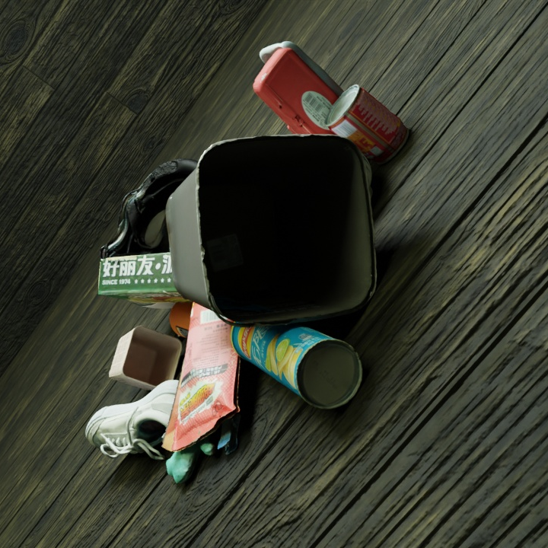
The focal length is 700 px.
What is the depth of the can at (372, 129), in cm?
92.4
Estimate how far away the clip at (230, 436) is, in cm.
84.5
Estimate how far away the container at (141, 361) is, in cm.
119.0
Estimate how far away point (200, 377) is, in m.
0.878
